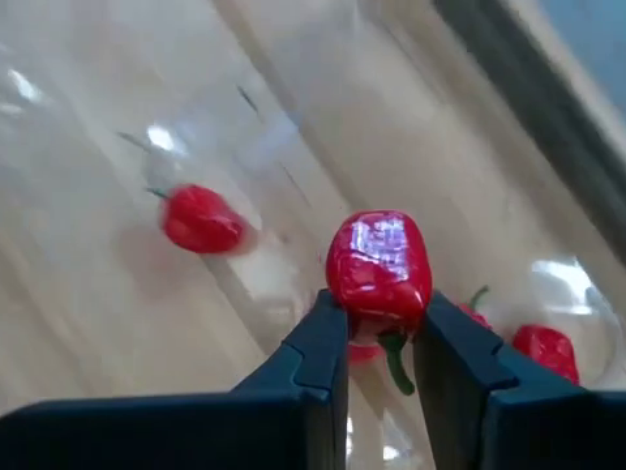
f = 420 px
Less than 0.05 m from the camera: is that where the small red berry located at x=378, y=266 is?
no

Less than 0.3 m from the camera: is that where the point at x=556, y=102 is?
yes

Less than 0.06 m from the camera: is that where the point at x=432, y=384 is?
no

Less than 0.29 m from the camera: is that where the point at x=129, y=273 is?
yes

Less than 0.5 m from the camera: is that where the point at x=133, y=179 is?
yes

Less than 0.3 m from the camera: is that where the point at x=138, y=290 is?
yes

